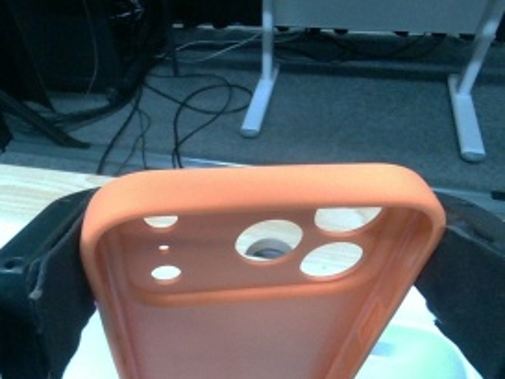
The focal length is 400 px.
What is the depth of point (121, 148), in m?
1.500
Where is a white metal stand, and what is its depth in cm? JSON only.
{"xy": [413, 10], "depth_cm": 139.3}
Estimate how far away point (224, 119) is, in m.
1.577
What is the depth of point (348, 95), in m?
1.623
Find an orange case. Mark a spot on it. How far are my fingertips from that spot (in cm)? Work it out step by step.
Where the fingertips would meet: at (247, 215), depth ≈ 11.2 cm
Orange case: at (245, 335), depth ≈ 10.4 cm
Ahead = object depth - fingertip depth = 10.4 - 11.2 = -0.8 cm
Right of the fingertips ≈ -0.1 cm
Down from the fingertips ≈ 3.1 cm
Straight-line distance = √(ahead² + right² + down²) = √((-0.8)² + (-0.1)² + 3.1²) = 3.2 cm
